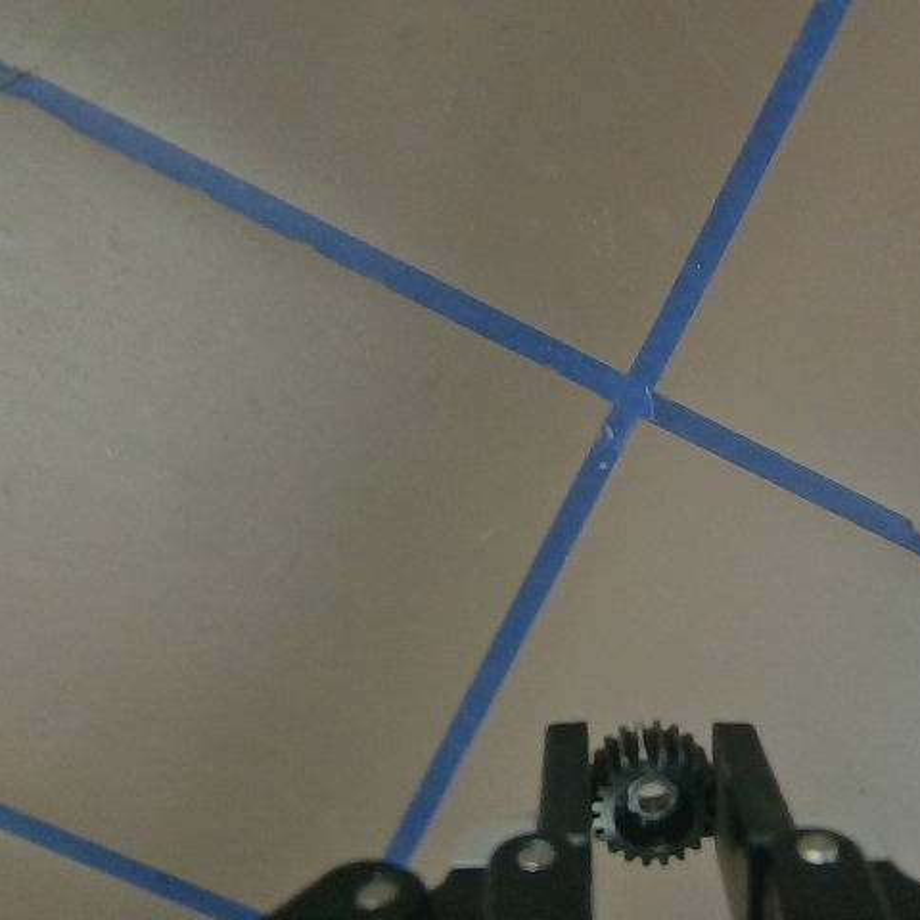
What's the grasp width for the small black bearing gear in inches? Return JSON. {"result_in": 0.7}
